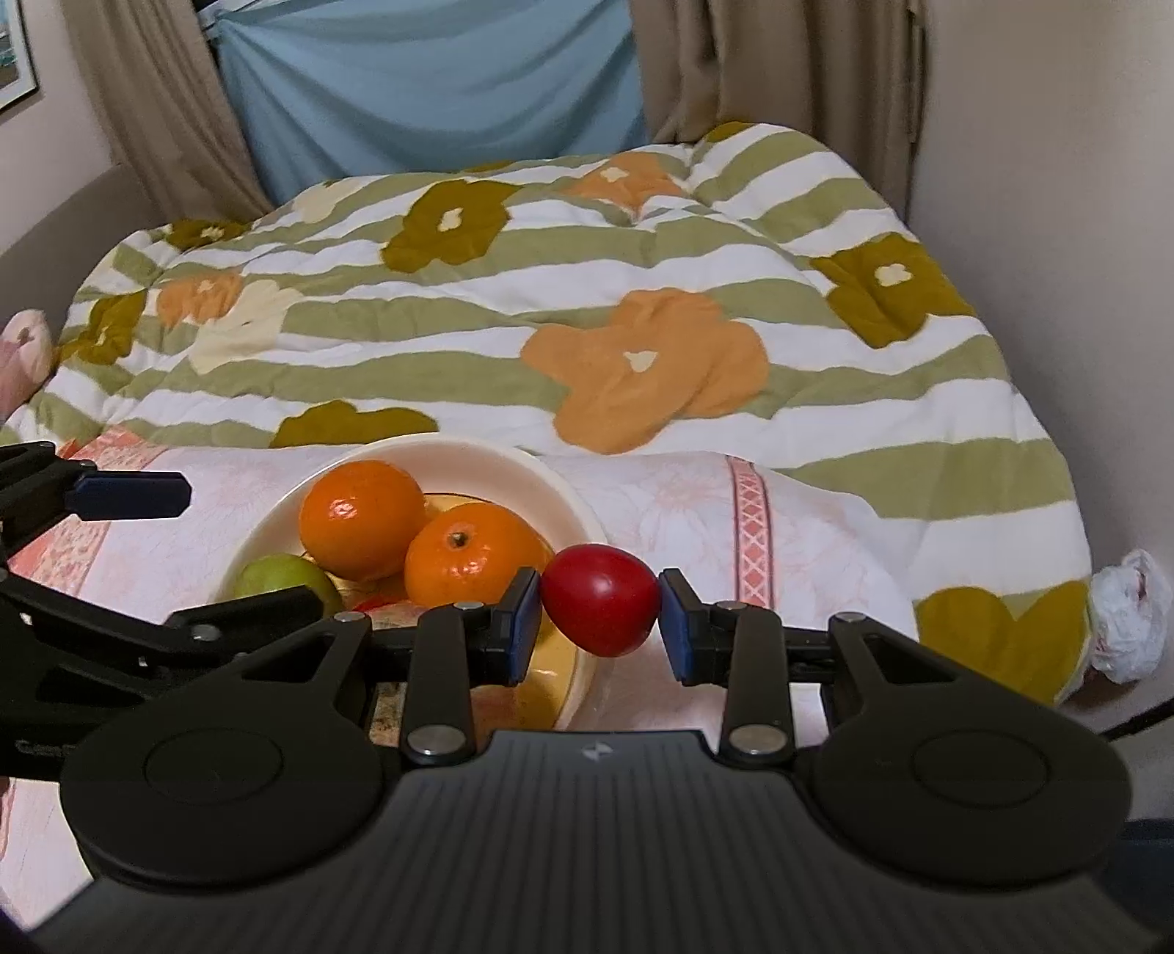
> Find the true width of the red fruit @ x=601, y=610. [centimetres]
3.0 cm
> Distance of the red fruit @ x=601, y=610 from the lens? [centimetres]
12.8 cm
